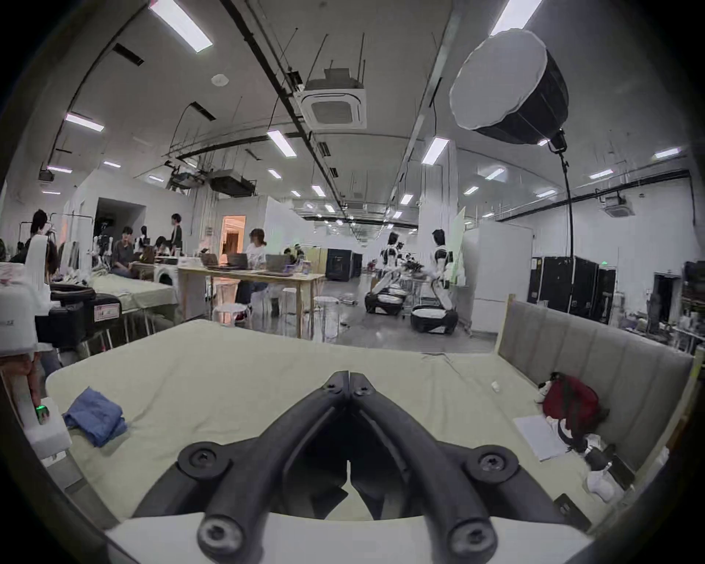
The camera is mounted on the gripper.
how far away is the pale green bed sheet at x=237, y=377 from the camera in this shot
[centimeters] 66.9 cm
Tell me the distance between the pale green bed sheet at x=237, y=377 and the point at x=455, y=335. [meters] 2.959 m
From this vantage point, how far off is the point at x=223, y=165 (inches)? 241.0 in
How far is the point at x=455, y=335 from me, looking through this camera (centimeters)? 281.9 cm
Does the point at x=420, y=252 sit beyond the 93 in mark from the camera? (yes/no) Yes
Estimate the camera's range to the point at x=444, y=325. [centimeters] 277.9 cm
